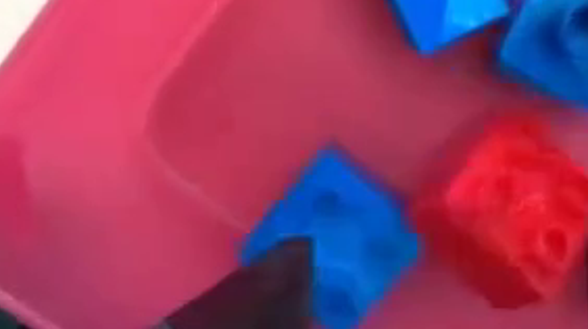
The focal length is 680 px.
Looking at the picture, what's the actual width of the red cube seen at [520, 217]? Report lengths in cm.

3.6

Compute the depth of the red cube seen at [520, 217] in camera coordinates. Report lengths in cm.

14.5

